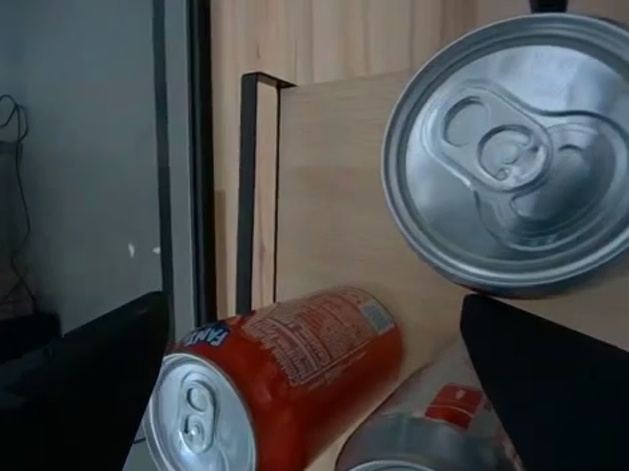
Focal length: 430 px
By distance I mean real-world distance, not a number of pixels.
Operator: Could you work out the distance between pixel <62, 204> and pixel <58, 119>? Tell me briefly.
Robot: That's roughly 44.4 centimetres.
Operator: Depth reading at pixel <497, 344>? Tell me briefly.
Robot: About 9.5 centimetres from the camera.
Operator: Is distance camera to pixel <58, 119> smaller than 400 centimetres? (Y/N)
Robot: Y
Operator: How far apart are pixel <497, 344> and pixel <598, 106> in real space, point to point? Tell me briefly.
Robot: About 5.0 centimetres apart.
